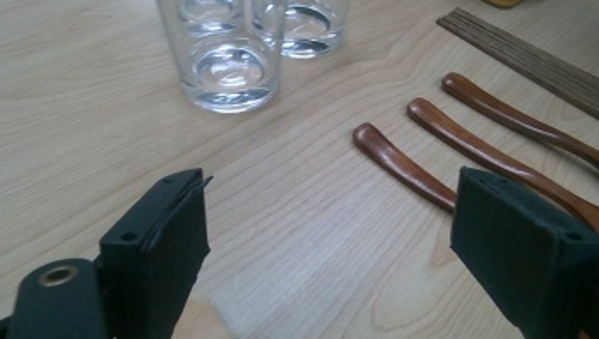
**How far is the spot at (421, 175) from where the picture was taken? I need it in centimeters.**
20.3 centimeters or so.

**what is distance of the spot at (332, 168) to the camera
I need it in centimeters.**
Estimated at 21.0 centimeters.

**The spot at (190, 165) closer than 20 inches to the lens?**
Yes.

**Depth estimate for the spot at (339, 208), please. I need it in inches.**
The spot at (339, 208) sits about 7.7 inches away.

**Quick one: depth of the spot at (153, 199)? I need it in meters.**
That's 0.081 meters.

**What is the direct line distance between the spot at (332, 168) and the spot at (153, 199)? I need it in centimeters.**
About 13.9 centimeters, straight-line.

